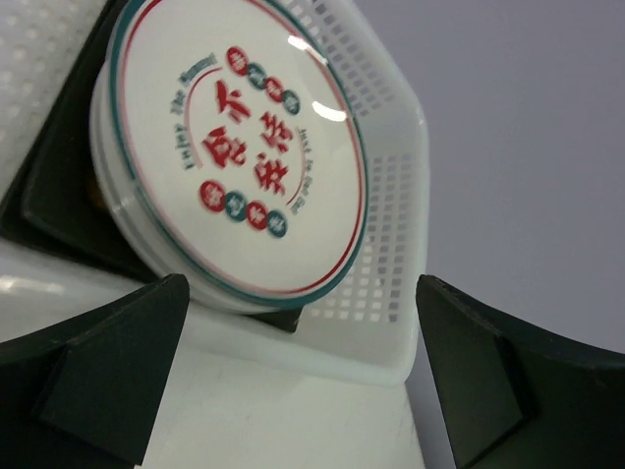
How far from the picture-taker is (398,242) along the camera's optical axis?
12.65 inches

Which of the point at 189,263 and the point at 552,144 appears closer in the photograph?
the point at 189,263

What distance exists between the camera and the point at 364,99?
0.350 metres

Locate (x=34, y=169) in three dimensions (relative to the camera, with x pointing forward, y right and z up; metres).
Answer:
(0.162, -0.118, 0.028)

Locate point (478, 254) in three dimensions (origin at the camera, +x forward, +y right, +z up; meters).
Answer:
(0.411, 0.179, -0.021)

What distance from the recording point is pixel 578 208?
0.347 meters

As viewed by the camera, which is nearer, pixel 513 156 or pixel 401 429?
pixel 513 156

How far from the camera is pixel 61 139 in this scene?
0.171m

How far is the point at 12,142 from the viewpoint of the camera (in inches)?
7.26

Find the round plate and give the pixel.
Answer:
(234,146)

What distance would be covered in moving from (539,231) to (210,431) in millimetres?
340

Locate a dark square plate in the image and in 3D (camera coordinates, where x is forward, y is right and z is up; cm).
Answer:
[57, 196], at (16.8, -11.2, 1.7)

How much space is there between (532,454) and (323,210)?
0.659ft

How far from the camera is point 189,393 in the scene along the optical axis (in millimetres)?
241

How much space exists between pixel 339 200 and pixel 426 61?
0.231 meters

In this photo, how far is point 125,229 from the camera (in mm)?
175

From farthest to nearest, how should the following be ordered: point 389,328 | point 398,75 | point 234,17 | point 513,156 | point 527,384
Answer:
point 513,156, point 398,75, point 389,328, point 234,17, point 527,384

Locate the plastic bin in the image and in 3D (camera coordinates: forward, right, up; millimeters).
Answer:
[391,225], at (330, 68, 8)

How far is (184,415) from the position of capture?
0.237 metres

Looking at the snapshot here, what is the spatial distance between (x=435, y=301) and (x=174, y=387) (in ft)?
0.593
